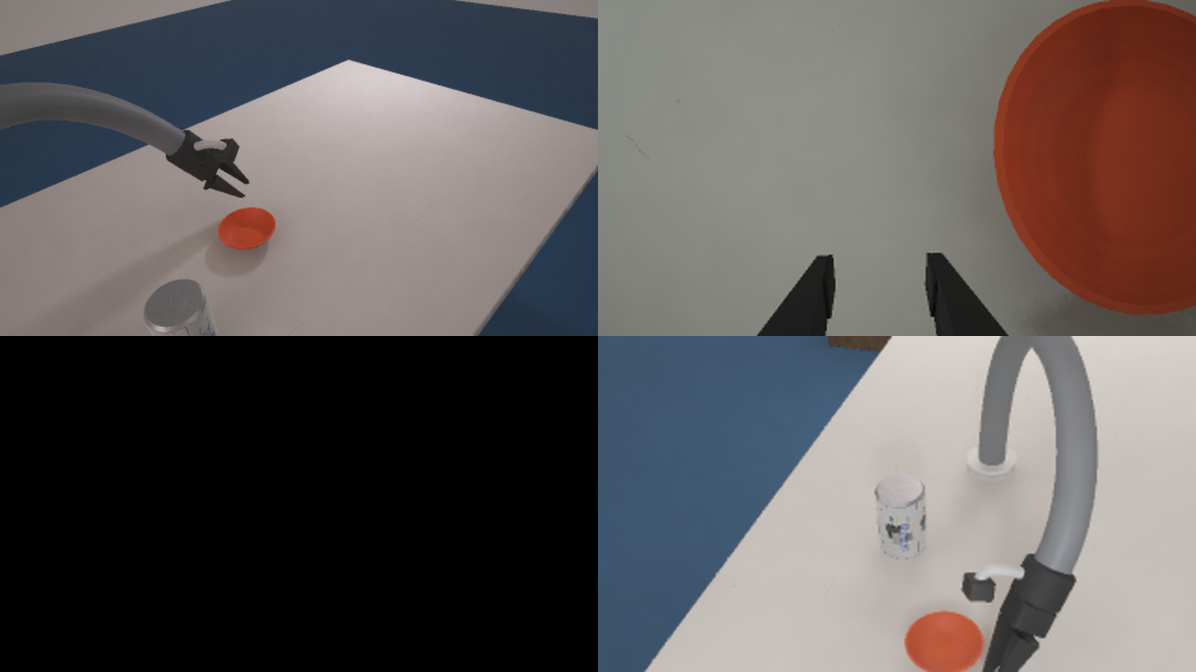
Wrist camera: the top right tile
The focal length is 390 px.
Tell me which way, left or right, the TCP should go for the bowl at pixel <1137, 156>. right
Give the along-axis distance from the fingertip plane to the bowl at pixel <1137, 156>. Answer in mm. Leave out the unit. 17
